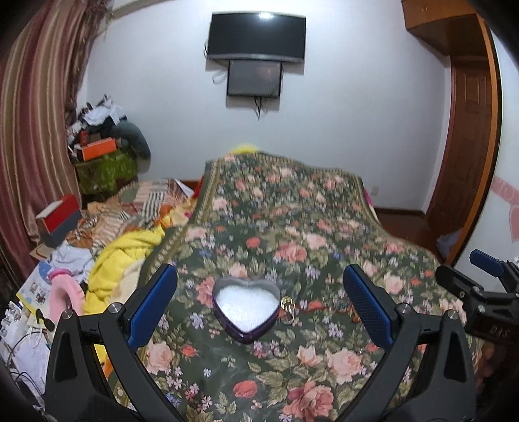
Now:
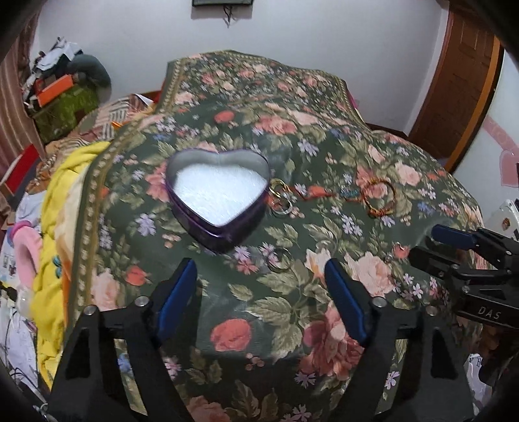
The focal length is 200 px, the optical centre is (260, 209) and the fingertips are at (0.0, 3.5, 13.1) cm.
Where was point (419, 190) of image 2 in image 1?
[399, 296]
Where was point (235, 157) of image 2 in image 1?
[259, 284]
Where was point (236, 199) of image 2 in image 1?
[257, 315]
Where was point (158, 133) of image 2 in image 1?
[202, 248]
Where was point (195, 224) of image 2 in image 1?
[230, 326]
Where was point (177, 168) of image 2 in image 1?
[219, 287]
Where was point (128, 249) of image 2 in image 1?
[183, 333]
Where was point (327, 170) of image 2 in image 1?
[326, 288]
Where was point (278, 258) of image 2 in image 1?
[280, 350]
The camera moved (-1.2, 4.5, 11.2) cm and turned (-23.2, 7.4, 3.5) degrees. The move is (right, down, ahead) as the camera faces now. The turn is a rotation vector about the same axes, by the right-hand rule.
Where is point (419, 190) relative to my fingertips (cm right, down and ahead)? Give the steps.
In image 1: (399, 296)
Lens distortion: significant, but it mostly cancels in the depth
Corrected for the turn = (399, 296) rotated by (23.2, -7.4, -3.5) degrees = (357, 201)
Shift in x = 357 - 419 = -62 px
Pixels from centre = 357 - 260 = 97 px
Depth = (focal length · move right - pixels from centre · move ahead) / shift = (200 · (-1.2) - 97 · 11.2) / (-62) = (-240 - 1086.4) / (-62) = -1326.4 / (-62) = 21.4 cm
Right of the camera ≈ 22.4 cm
Down from the camera ≈ -2.6 cm
From the fingertips = (right, down, depth) - fingertips = (22.4, -2.6, 21.4) - (0.0, 3.5, 13.1) = (22.4, -6.1, 8.3) cm
Would the fingertips close on that exact spot? no
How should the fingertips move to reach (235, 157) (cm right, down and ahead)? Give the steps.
In image 1: (259, 284)
Lens distortion: too large to triangulate
Depth by eye ≈ 20.4 cm
Right of the camera = (x - centre x) · depth / focal length = (235 - 260) · 20.4 / 200 = -2.5 cm
Down from the camera = (y - centre y) · depth / focal length = (157 - 209) · 20.4 / 200 = -5.3 cm
From the fingertips = (right, down, depth) - fingertips = (-2.5, -5.3, 20.4) - (0.0, 3.5, 13.1) = (-2.5, -8.8, 7.3) cm
Would the fingertips close on that exact spot? no
